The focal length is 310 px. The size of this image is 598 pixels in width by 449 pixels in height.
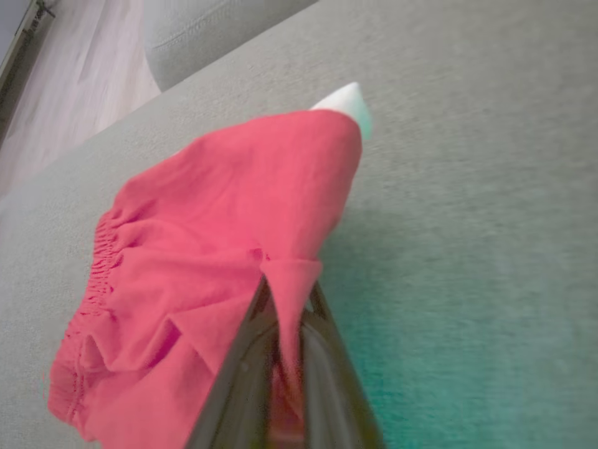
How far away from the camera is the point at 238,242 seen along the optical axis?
11.7 centimetres

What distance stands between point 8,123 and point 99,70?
3.328 ft

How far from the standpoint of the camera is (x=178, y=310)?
10.6 cm

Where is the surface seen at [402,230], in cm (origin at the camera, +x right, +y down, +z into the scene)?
(4.7, 0.3, 14.2)

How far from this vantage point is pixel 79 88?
1.469 metres

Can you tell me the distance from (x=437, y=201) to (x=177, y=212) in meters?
0.117

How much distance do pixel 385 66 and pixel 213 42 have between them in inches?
13.37

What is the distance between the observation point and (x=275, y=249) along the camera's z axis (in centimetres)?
8.8

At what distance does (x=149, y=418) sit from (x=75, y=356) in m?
0.072

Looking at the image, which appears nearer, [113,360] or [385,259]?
[113,360]

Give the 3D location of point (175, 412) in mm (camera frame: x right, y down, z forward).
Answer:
(-38, 58, 87)

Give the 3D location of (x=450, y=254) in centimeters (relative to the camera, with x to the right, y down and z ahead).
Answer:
(6.3, 1.3, 13.0)

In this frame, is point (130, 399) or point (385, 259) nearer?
point (130, 399)

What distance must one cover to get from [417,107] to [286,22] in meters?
0.167

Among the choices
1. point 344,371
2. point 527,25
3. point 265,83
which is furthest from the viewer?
point 265,83

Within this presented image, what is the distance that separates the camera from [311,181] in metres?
0.090

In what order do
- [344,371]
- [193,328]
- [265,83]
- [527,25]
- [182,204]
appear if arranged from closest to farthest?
[344,371] → [193,328] → [182,204] → [527,25] → [265,83]

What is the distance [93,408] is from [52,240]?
235 mm

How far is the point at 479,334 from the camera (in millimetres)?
116

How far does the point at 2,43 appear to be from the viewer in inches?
74.16

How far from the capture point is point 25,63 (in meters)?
2.191

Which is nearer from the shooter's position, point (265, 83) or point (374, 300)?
point (374, 300)

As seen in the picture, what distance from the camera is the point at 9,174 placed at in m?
1.522
